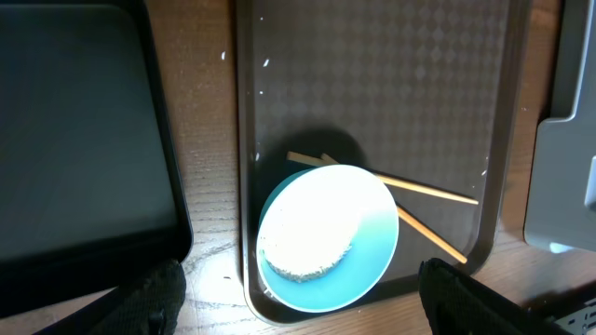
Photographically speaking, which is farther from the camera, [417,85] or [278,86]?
[417,85]

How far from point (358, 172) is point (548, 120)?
29.1 cm

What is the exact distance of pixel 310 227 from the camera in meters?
0.271

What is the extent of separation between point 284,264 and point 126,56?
202mm

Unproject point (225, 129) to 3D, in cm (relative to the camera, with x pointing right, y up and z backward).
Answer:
(-5.9, 3.0, -23.9)

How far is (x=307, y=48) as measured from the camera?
0.248 metres

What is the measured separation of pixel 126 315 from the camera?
0.222 feet

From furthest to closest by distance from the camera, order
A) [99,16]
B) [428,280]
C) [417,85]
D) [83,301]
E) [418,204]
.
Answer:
[418,204], [417,85], [83,301], [99,16], [428,280]

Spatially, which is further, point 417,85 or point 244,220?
point 417,85

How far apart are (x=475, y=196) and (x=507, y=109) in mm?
105

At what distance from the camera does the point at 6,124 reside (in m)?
0.187

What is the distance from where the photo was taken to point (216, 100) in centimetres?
23.2

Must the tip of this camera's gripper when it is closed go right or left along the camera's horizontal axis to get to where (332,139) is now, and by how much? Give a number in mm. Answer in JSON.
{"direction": "right", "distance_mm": 30}

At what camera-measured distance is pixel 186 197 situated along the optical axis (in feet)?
0.784

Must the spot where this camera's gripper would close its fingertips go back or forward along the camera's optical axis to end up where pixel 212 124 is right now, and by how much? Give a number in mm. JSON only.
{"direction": "forward", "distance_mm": 140}

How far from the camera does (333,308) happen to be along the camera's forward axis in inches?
9.94

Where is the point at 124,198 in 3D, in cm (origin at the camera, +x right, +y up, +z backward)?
(-12.9, -2.2, -22.0)

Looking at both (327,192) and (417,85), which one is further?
(417,85)

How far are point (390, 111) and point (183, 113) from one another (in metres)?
0.185

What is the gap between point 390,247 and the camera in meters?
0.261

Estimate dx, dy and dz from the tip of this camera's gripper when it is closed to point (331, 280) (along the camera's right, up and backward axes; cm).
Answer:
(2.9, -6.9, -18.0)

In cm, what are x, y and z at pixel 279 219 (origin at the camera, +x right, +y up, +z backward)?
(-1.8, -4.3, -25.6)

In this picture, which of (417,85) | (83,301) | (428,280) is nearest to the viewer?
(428,280)

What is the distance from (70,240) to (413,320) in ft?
1.173

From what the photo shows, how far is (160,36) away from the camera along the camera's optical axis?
0.211 m

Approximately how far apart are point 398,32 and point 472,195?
0.681ft

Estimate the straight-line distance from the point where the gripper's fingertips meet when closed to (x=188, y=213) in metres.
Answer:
0.159
